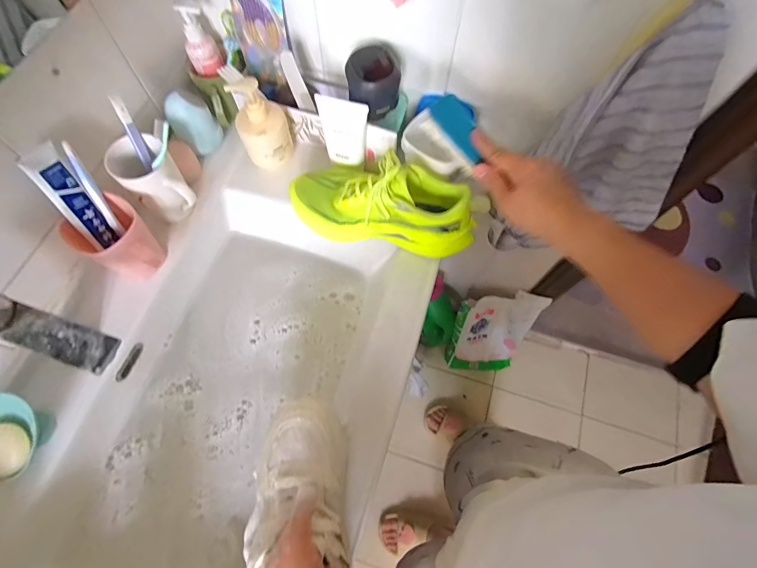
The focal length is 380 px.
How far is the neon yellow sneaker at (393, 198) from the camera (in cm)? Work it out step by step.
Opposite edges: (289, 185), (474, 218)
Physical size across the view: about 27.6 cm
Size in pixels = sqrt((474 - 289)^2 + (218 - 185)^2) = 188 px
Distance from the camera = focal length * physical size / size in pixels = 380 * 27.6 / 188 = 55.8 cm
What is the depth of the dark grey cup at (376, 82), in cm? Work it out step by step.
Opposite edges: (373, 43), (373, 121)
Physical size across the view: about 11.2 cm
Size in pixels = 121 - 43 = 78 px
Distance from the camera = focal length * physical size / size in pixels = 380 * 11.2 / 78 = 54.6 cm
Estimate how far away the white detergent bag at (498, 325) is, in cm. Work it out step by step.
Opposite edges: (447, 365), (551, 300)
Physical size across the view: about 38.5 cm
Size in pixels = sqrt((551 - 447)^2 + (365 - 300)^2) = 123 px
Distance from the camera = focal length * physical size / size in pixels = 380 * 38.5 / 123 = 118.9 cm
